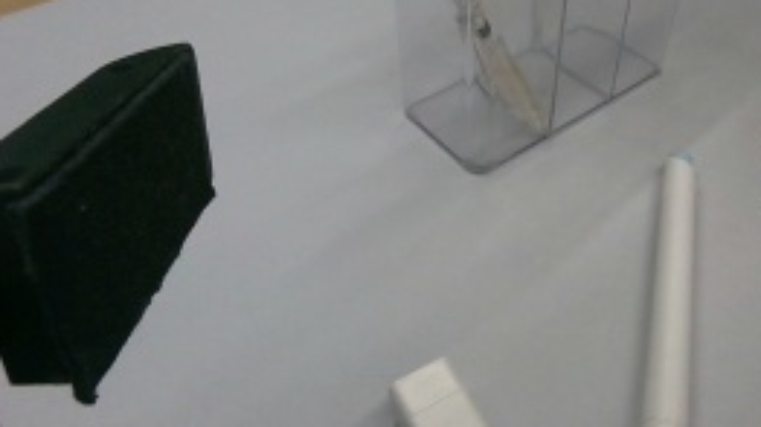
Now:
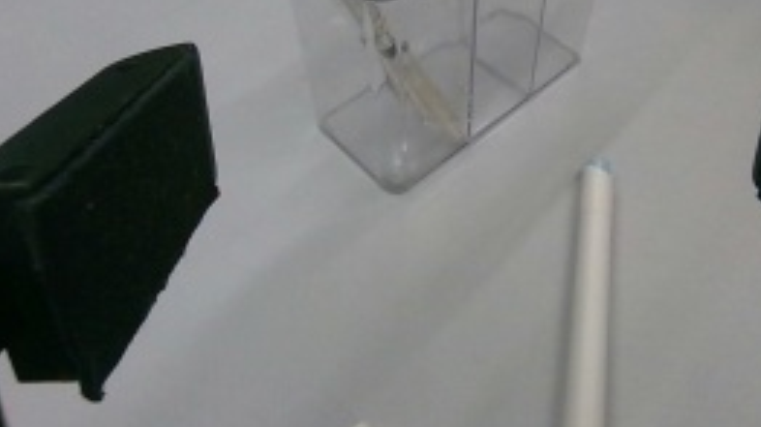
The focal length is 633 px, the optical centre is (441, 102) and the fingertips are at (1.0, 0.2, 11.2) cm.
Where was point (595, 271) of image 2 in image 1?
[678, 249]
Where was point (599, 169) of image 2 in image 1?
[683, 161]
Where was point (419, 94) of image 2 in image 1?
[505, 76]
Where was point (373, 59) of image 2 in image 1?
[466, 42]
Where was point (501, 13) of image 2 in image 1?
[583, 28]
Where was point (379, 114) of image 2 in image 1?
[465, 105]
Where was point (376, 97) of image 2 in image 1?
[464, 90]
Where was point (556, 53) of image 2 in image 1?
[637, 64]
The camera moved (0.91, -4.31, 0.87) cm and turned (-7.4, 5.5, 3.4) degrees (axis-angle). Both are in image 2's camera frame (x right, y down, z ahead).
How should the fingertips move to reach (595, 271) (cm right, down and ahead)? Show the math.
Match in image 1: (678, 249)
Lens distortion: small
Without the rotation = (678, 249) rotated by (7.4, -5.5, -3.4) degrees = (612, 150)
Parallax in y = 150 − 271 = -121 px
Pixels from centre = 150 − 102 = 48 px
Depth = (focal length × move down − pixels from centre × move ahead) ÷ parallax = (633 × (-4.31) − 48 × 0.87) ÷ (-121) = (-2728.23 − 41.76) ÷ (-121) = -2769.99 ÷ (-121) = 22.9 cm
Right of the camera = (x − centre x) × depth ÷ focal length = (595 − 441) × 22.9 ÷ 633 = 5.6 cm
Down from the camera = (y − centre y) × depth ÷ focal length = (271 − 102) × 22.9 ÷ 633 = 6.1 cm
Offset = (right, down, depth) − fingertips = (5.6, 6.1, 22.9) − (1.0, 0.2, 11.2) = (4.6, 5.9, 11.7) cm
Between the fingers? no
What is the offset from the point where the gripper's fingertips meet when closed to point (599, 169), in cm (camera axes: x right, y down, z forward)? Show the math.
Match in image 1: (683, 161)
Lens distortion: small
Without the rotation = (683, 161) rotated by (7.4, -5.5, -3.4) degrees = (616, 66)
Parallax in y = 66 − 169 = -103 px
Pixels from centre = 66 − 102 = -36 px
Depth = (focal length × move down − pixels from centre × move ahead) ÷ parallax = (633 × (-4.31) − (-36) × 0.87) ÷ (-103) = (-2728.23 − (-31.32)) ÷ (-103) = -2696.91 ÷ (-103) = 26.2 cm
Right of the camera = (x − centre x) × depth ÷ focal length = (599 − 441) × 26.2 ÷ 633 = 6.5 cm
Down from the camera = (y − centre y) × depth ÷ focal length = (169 − 102) × 26.2 ÷ 633 = 2.8 cm
Offset = (right, down, depth) − fingertips = (6.5, 2.8, 26.2) − (1.0, 0.2, 11.2) = (5.5, 2.6, 15.0) cm
Between the fingers? no
